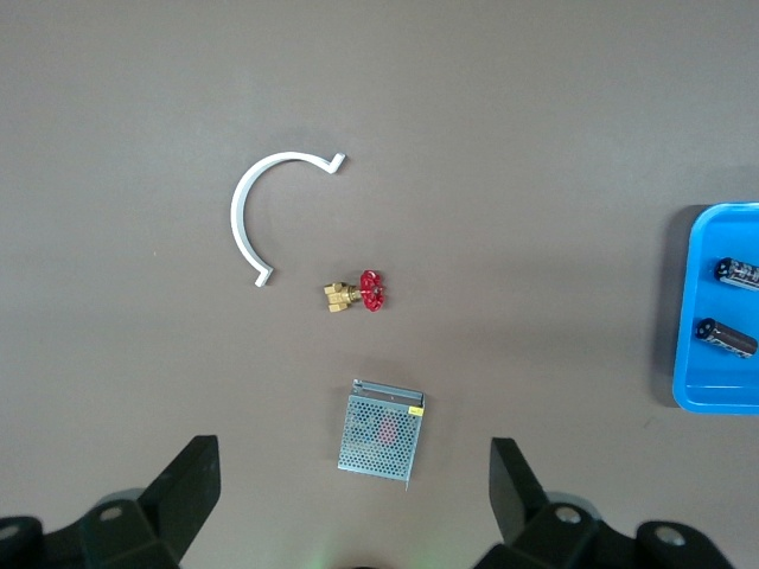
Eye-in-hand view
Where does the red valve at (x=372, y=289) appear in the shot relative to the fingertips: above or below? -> Above
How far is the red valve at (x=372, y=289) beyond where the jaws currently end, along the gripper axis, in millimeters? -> 405 millimeters
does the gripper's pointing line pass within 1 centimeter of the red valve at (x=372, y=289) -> No
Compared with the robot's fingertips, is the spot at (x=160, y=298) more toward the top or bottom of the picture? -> Top
